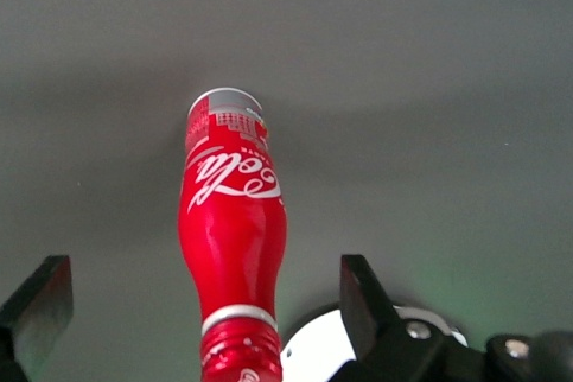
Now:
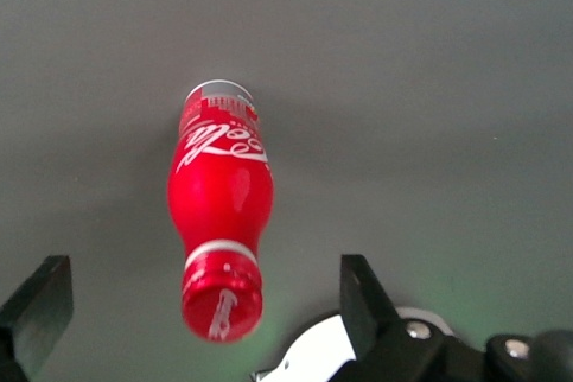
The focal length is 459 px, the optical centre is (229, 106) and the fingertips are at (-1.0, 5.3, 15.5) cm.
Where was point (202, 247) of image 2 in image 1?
[220, 313]
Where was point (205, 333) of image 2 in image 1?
out of view
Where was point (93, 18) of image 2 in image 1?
[91, 24]
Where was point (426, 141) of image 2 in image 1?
[434, 146]
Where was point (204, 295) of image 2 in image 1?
[225, 373]
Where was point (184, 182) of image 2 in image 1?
[197, 226]
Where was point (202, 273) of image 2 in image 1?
[222, 347]
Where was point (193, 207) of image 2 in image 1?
[208, 260]
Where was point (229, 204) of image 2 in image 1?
[245, 259]
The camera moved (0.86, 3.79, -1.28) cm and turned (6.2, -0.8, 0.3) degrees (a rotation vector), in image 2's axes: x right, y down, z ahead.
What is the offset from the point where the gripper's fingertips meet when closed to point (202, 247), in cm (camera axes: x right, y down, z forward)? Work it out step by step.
Same point in image 1: (220, 313)
Lens distortion: small
Corrected for the turn = (220, 313) rotated by (-6.2, 0.8, -0.3) degrees = (227, 376)
Shift in y = 376 - 247 = 129 px
Pixels from centre = 376 - 106 = 270 px
Depth = (focal length * move down - pixels from centre * move ahead) / shift = (459 * 3.79 - 270 * (-1.28)) / 129 = (1739.61 - (-345.6)) / 129 = 2085.21 / 129 = 16.2 cm
Right of the camera = (x - centre x) * depth / focal length = (202 - 229) * 16.2 / 459 = -1.0 cm
Down from the camera = (y - centre y) * depth / focal length = (247 - 106) * 16.2 / 459 = 5.0 cm
From the fingertips = (right, down, depth) - fingertips = (-1.0, 5.0, 16.2) - (-1.0, 5.3, 15.5) = (0.0, -0.3, 0.7) cm
Between the fingers? maybe
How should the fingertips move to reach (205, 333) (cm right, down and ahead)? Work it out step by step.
Same point in image 1: out of view, so can't triangulate
Depth: about 14.7 cm
Right of the camera = (x - centre x) * depth / focal length = (205 - 229) * 14.7 / 459 = -0.8 cm
Down from the camera = (y - centre y) * depth / focal length = (333 - 106) * 14.7 / 459 = 7.3 cm
From the fingertips = (right, down, depth) - fingertips = (-0.8, 7.3, 14.7) - (-1.0, 5.3, 15.5) = (0.2, 2.0, -0.8) cm
Between the fingers? no
